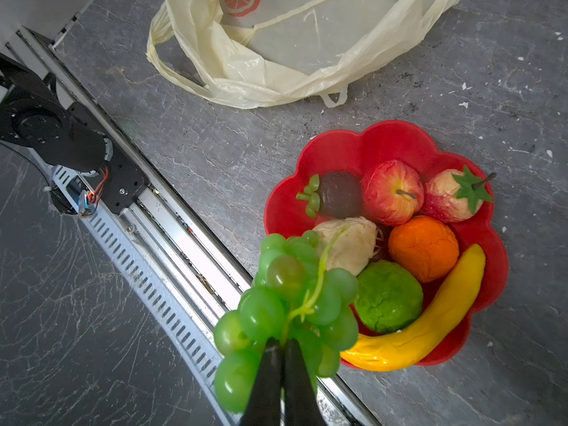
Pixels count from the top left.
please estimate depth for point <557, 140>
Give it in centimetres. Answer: Somewhere near 29.3 centimetres.
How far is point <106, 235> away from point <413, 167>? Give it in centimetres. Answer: Approximately 44.5 centimetres.
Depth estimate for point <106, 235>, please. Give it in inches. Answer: That's 14.5 inches.
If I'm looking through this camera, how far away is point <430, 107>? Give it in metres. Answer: Roughly 0.321 metres.
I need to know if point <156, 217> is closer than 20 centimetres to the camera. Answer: nope
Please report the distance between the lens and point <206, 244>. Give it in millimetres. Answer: 345 millimetres or so.
